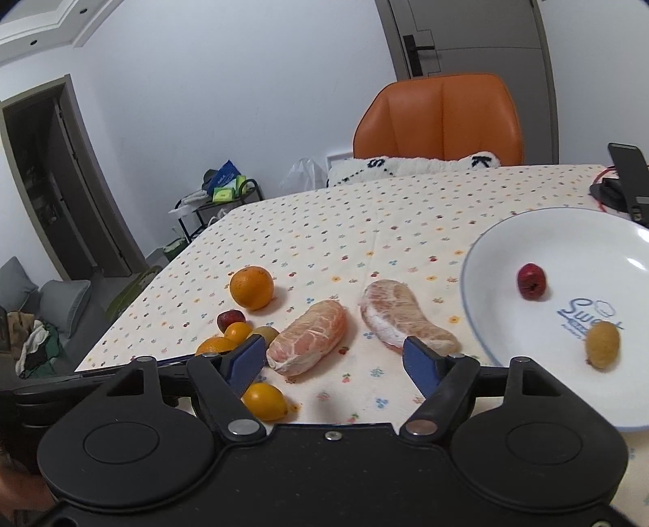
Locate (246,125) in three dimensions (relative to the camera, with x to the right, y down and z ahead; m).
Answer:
(-0.550, -0.904, 1.713)

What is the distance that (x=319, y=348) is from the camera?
0.20 meters

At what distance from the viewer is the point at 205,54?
1.45 m

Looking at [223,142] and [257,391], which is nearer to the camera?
[257,391]

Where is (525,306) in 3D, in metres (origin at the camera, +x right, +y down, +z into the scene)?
(0.136, 0.028, 0.183)

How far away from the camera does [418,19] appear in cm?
111.5

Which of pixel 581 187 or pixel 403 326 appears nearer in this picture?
pixel 403 326

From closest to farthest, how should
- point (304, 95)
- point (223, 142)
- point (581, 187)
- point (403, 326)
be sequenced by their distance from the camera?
1. point (403, 326)
2. point (581, 187)
3. point (304, 95)
4. point (223, 142)

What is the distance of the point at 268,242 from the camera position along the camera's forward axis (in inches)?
15.75

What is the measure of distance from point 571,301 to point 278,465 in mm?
223

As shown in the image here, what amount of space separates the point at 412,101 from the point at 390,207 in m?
0.52

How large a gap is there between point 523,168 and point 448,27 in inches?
51.44

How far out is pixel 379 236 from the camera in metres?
0.33

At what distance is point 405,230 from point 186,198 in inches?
74.33

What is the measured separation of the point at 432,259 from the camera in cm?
27.1

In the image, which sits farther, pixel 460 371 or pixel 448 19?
pixel 448 19

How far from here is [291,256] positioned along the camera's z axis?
34.9 centimetres

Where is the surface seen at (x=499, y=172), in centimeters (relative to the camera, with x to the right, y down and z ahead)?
(25.8, -15.0, 40.7)

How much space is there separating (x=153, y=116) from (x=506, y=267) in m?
2.45

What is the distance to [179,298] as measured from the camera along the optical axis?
33.9 centimetres

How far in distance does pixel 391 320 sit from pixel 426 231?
6.11 inches

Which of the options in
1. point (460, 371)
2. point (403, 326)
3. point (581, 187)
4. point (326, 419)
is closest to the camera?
point (460, 371)

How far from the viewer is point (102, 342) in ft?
0.98
